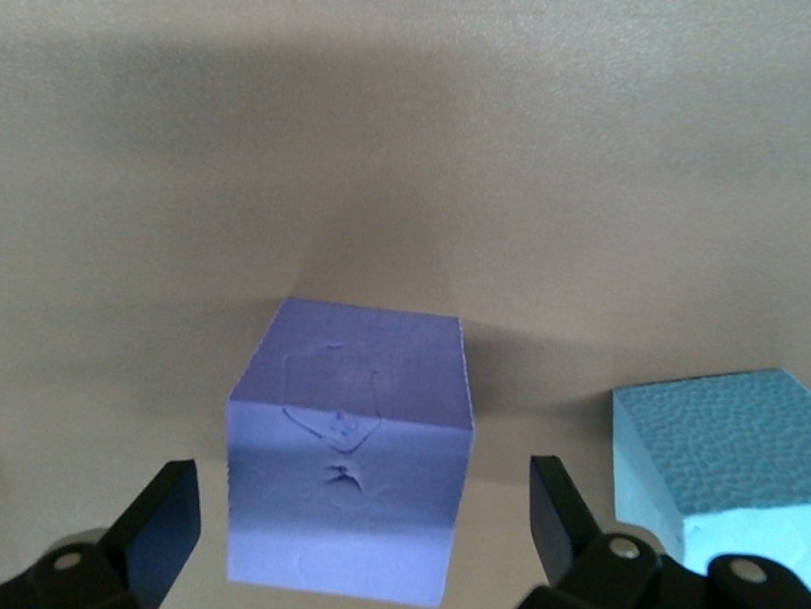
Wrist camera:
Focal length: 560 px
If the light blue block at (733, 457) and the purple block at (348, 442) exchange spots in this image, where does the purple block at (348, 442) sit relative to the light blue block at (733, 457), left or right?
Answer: right
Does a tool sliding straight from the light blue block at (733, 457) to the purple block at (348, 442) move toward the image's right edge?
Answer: no
